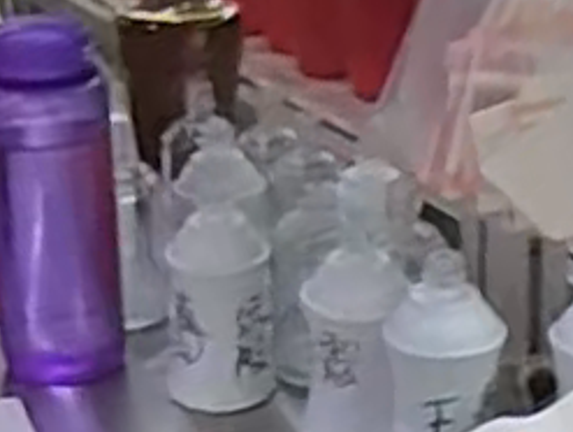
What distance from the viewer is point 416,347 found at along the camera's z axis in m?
0.64

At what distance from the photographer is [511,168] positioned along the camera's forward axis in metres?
0.59

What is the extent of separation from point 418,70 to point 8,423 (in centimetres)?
28.8

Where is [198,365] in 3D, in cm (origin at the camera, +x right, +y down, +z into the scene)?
(-4.7, 8.0, 74.1)

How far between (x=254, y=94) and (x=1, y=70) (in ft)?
1.46

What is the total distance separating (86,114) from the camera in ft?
2.46

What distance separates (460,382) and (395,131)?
0.12 metres

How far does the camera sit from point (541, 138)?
58.4cm

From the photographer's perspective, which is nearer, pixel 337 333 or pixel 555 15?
pixel 555 15

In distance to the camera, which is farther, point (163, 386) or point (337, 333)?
point (163, 386)

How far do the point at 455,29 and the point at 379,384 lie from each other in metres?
0.18

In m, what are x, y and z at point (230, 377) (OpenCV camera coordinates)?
(-0.030, 0.086, 0.745)

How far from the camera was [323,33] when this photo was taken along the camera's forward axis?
130.3cm

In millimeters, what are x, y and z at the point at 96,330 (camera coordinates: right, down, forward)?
(-108, 65, 795)

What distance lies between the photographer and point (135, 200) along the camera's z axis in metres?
0.84

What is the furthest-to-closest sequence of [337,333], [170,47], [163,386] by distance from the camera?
[170,47] → [163,386] → [337,333]

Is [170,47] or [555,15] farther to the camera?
[170,47]

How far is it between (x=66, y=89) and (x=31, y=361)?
0.543 ft

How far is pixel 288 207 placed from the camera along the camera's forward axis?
0.77 meters

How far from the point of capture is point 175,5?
913mm

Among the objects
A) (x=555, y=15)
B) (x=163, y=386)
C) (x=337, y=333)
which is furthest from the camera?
(x=163, y=386)

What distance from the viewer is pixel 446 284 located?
0.64 metres

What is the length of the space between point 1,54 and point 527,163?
0.28 metres
